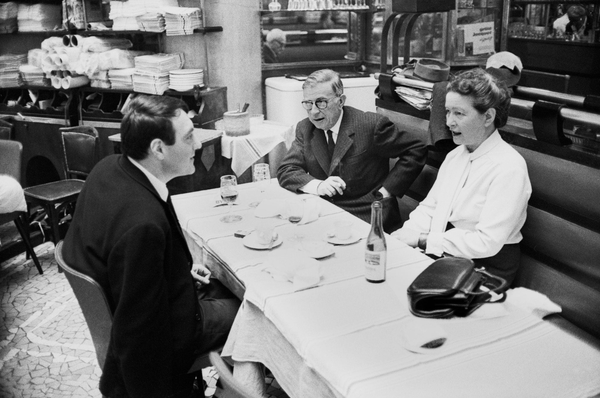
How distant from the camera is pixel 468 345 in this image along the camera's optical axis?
5.04 ft

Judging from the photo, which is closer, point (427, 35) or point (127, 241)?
point (127, 241)

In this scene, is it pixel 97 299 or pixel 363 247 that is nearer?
pixel 97 299

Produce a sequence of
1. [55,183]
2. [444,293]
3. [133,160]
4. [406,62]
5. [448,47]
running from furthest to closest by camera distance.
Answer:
1. [448,47]
2. [55,183]
3. [406,62]
4. [133,160]
5. [444,293]

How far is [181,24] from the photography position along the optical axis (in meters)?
5.12

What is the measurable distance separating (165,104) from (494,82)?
1.40 m

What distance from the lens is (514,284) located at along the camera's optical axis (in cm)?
256

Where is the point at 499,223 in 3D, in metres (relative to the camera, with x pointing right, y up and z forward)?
(0.82, -0.10, 2.29)

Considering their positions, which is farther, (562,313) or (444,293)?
(562,313)

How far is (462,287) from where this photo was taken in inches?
66.5

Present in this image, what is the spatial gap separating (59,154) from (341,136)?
3.90 meters

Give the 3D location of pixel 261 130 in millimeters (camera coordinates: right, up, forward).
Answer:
(-356, 626, 5133)

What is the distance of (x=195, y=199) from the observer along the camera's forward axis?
294 centimetres

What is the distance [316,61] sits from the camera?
6223mm

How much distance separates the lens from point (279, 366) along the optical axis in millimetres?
1768

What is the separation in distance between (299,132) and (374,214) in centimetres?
163

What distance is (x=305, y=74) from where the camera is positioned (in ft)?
20.0

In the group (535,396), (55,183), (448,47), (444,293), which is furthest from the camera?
(448,47)

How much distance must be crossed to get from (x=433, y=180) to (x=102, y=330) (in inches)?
79.2

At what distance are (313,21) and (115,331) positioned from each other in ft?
17.1

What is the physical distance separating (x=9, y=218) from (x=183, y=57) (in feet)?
7.79

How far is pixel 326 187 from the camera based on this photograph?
2.95m

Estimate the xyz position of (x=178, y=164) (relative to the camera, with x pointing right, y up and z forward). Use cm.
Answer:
(-46, 13, 211)
